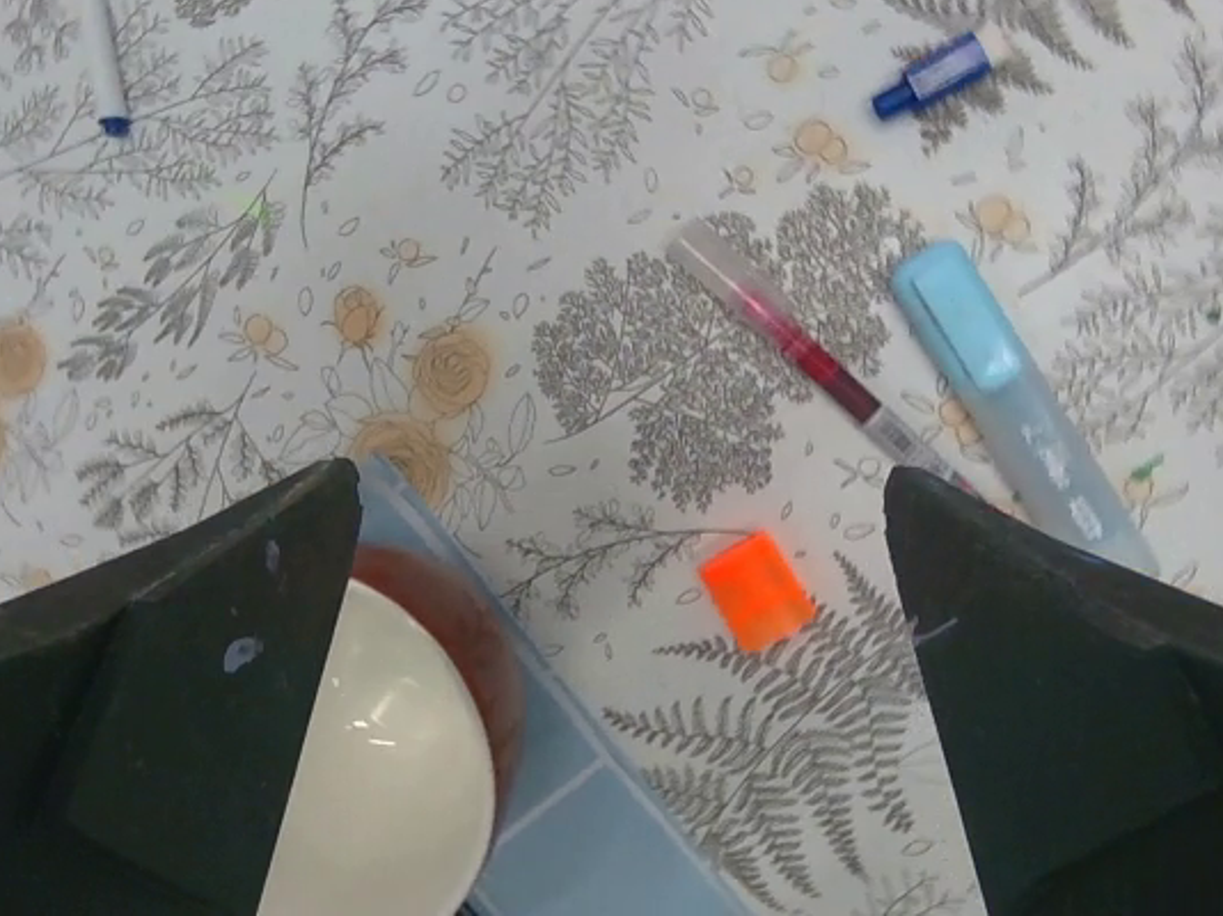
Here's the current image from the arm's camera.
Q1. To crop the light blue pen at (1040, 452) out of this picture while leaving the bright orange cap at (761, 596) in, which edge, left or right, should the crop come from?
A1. right

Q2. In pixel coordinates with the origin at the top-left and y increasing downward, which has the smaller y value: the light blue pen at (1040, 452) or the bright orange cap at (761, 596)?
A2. the light blue pen

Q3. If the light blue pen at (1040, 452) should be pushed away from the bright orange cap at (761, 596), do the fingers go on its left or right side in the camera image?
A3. left

